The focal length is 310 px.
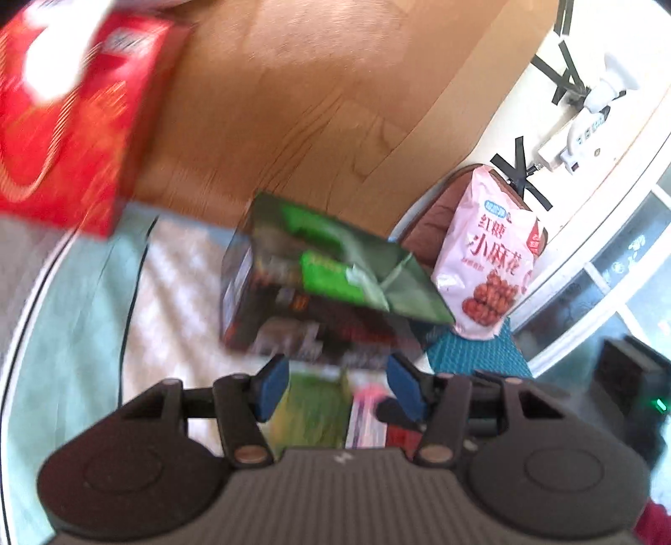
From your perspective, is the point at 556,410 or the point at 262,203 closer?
the point at 556,410

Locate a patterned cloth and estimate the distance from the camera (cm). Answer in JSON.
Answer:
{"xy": [180, 302], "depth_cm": 22.9}

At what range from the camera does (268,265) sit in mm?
195

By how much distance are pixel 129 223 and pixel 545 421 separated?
1.099ft

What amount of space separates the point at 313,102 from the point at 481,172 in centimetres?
23.2

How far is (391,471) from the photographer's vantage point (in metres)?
0.055

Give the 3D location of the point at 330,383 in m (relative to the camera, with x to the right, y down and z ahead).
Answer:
(-0.010, 0.079, 0.251)

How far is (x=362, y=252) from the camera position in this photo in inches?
11.38

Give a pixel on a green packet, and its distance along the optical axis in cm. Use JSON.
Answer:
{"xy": [310, 413], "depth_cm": 22.2}

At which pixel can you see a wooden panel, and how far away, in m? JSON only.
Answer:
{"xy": [315, 97], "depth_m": 0.282}

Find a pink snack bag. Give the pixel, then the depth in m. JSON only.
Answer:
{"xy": [491, 256], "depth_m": 0.385}

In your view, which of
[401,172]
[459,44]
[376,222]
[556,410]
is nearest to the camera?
[556,410]

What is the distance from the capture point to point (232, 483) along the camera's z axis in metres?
0.050

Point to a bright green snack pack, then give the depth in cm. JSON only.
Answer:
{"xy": [331, 277], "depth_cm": 22.8}

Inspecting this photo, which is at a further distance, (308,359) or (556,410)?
(308,359)

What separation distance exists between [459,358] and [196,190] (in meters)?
0.397

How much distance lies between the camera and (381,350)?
0.903ft

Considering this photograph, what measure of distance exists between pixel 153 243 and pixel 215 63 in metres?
0.186

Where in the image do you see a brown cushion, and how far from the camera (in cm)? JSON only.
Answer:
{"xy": [436, 214], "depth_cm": 44.2}

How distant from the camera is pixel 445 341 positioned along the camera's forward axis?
1.335 feet

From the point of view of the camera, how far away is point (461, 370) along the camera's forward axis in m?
0.379

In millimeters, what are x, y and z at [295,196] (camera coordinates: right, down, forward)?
(-61, -117, 385)

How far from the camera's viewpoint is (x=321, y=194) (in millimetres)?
392
